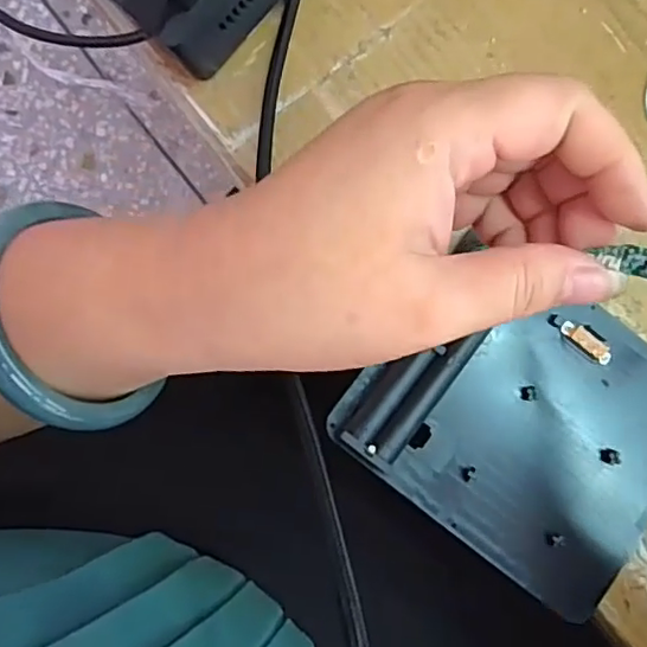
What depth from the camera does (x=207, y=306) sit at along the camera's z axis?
170 millimetres

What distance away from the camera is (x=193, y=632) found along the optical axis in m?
0.190

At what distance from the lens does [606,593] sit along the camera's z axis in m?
0.283

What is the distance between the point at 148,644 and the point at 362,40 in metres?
0.232

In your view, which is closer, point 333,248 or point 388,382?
point 333,248

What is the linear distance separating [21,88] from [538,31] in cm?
93.8

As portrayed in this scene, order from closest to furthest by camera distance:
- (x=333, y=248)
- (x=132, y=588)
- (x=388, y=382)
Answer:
(x=333, y=248), (x=132, y=588), (x=388, y=382)

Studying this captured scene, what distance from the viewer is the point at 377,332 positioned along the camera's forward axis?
0.167 m

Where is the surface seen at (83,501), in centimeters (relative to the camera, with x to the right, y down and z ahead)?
(-12.0, 8.9, 36.9)

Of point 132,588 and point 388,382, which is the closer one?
point 132,588

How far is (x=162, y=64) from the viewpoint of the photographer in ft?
0.912

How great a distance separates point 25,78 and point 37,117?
0.061m

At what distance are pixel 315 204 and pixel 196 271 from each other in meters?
0.035

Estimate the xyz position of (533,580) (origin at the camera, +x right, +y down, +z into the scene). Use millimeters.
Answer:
(87, 103, 278)

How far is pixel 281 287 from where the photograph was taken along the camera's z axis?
0.163 m

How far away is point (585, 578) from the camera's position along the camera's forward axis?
279 mm

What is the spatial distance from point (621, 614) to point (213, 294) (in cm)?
22.7

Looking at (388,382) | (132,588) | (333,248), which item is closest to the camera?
(333,248)

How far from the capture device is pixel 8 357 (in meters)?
0.196

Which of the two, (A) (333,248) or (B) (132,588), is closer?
(A) (333,248)

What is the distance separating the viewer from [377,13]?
281 mm

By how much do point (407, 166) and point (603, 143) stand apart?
0.182ft

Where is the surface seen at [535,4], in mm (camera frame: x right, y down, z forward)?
(94, -142, 282)
